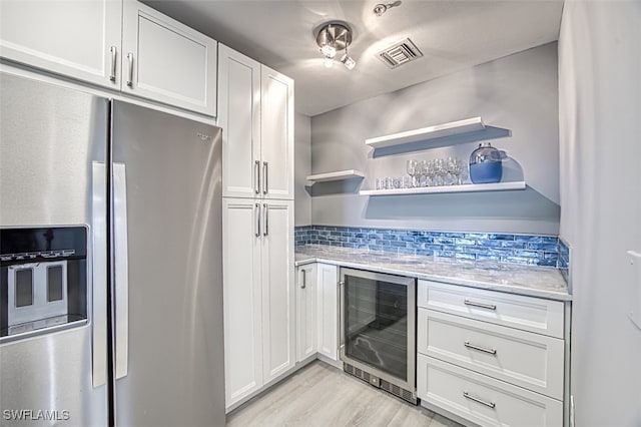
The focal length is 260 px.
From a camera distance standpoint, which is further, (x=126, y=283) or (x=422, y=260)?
(x=422, y=260)

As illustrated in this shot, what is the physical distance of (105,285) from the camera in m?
1.10

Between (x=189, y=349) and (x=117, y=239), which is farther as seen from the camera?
(x=189, y=349)

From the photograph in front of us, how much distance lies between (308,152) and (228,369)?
2.38 metres

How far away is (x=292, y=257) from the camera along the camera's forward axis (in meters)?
2.09

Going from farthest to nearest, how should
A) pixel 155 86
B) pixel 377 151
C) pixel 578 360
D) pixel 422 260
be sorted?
pixel 377 151, pixel 422 260, pixel 155 86, pixel 578 360

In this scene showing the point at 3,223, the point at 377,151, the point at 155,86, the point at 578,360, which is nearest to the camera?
the point at 3,223

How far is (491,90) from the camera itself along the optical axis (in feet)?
6.71

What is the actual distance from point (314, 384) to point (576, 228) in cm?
194

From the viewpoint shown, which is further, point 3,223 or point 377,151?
point 377,151

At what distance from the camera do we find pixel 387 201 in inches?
103

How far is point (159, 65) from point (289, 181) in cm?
107

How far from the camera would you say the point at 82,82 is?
45.4 inches

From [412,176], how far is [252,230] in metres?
1.43

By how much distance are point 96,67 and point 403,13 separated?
1601mm

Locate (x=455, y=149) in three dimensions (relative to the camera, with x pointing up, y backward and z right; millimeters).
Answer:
(536, -2213, 1135)

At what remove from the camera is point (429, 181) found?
226cm

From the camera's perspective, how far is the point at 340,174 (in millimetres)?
2699

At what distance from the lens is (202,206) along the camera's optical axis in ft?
4.74

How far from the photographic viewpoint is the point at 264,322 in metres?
1.87

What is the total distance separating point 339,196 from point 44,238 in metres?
2.37

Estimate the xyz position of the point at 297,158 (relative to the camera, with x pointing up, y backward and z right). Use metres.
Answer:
(0.64, -3.08, -0.26)

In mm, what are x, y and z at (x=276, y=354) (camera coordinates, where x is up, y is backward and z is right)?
(-1052, -1964, -326)
